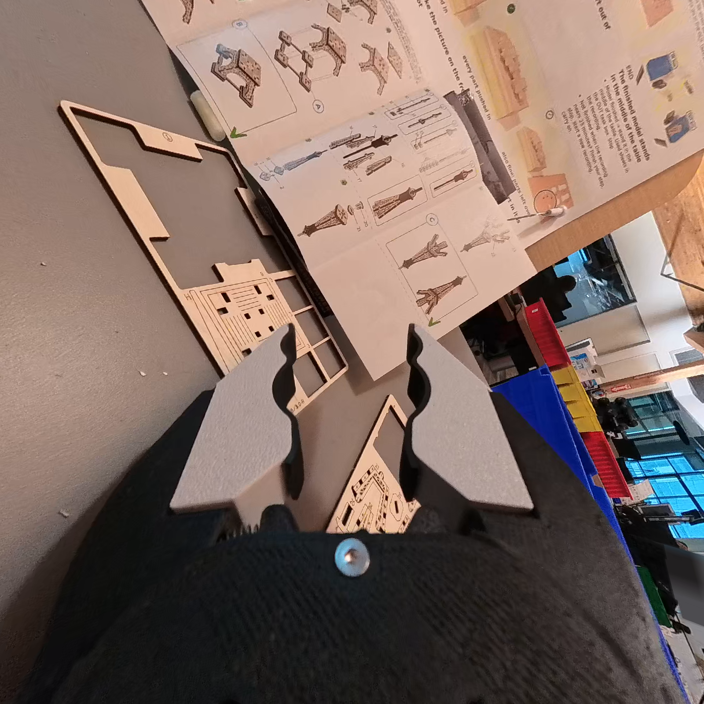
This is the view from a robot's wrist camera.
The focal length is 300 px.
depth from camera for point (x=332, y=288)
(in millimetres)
198 millimetres

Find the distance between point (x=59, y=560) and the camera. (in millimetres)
79 millimetres

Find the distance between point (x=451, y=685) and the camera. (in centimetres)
3.8 centimetres

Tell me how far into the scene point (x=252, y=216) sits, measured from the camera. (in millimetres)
191 millimetres

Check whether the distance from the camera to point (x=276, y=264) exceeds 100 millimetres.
Yep

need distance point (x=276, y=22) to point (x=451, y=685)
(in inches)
12.4 inches

